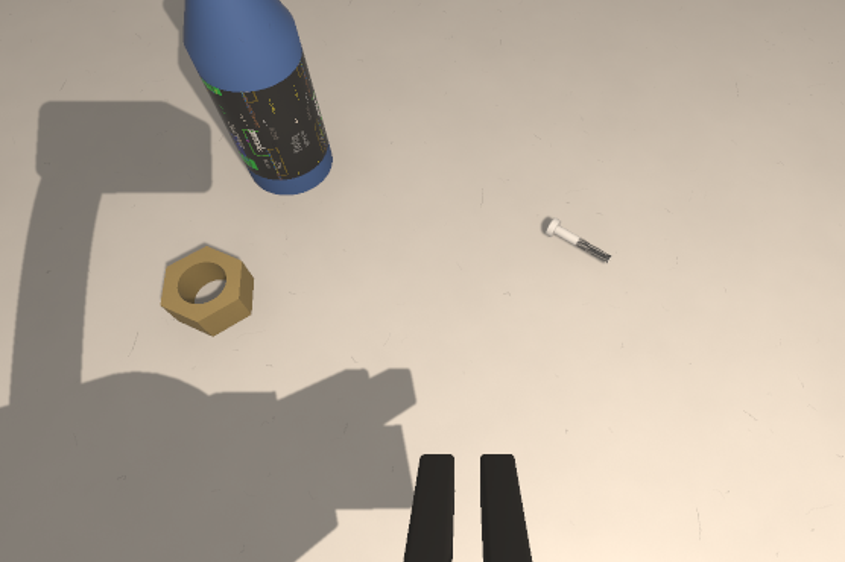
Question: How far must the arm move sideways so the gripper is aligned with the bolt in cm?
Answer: right by 6.3 cm

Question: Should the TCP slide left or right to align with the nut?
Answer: left

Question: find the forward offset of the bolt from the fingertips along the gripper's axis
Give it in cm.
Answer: 16.1 cm

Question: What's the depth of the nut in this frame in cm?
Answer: 28.6 cm

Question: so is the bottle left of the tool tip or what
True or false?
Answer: true

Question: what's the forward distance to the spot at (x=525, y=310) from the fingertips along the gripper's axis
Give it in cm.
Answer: 14.0 cm

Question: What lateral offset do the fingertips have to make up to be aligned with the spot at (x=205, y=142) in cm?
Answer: left by 16.8 cm

